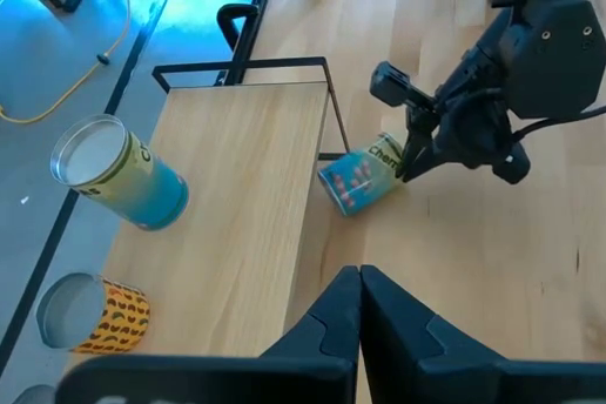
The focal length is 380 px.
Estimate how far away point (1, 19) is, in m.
2.671
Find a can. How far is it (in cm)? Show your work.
Location: (107, 165)
Edges: (103, 205), (139, 141)
Apparent size = √((139 - 103)² + (205 - 141)²) = 73 px
Physical size ≈ 6.1 cm
Distance = focal length · physical size / apparent size = 380 · 6.1 / 73 = 31.8 cm
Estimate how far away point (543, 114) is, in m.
0.280
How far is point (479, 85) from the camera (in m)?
0.332
